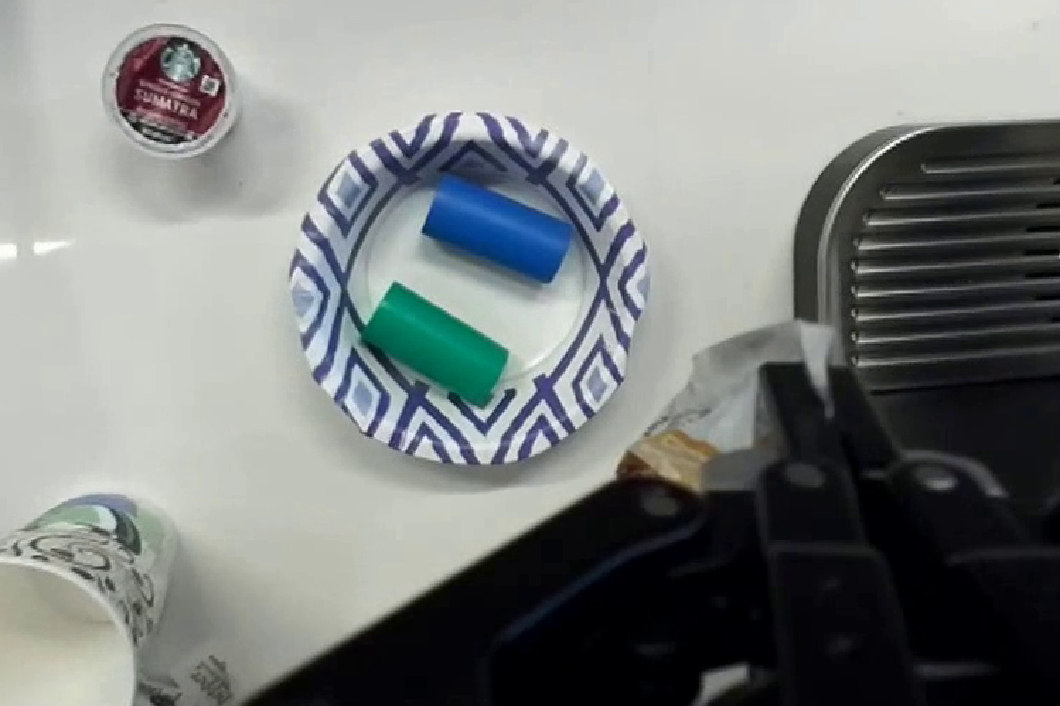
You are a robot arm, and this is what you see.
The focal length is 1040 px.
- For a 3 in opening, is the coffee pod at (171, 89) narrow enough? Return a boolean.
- true
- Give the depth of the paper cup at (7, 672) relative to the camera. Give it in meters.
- 0.412 m
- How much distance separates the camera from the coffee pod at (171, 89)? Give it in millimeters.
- 399 mm
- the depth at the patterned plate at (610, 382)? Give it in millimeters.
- 456 mm
